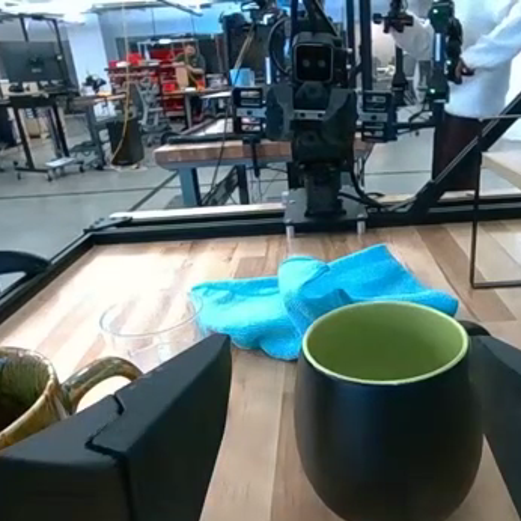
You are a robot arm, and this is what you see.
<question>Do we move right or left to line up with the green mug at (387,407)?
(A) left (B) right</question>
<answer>B</answer>
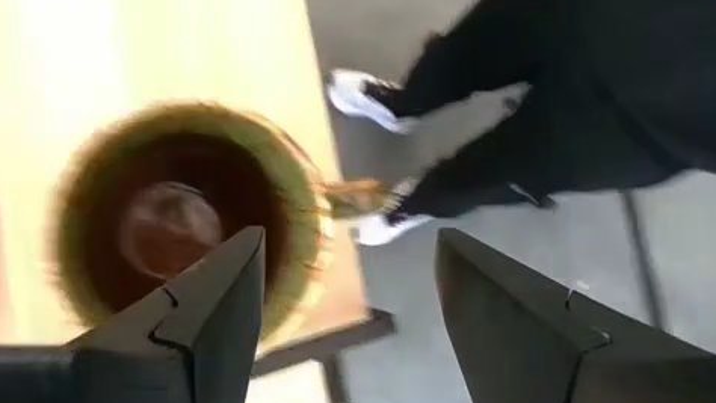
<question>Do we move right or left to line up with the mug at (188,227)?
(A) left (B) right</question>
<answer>A</answer>
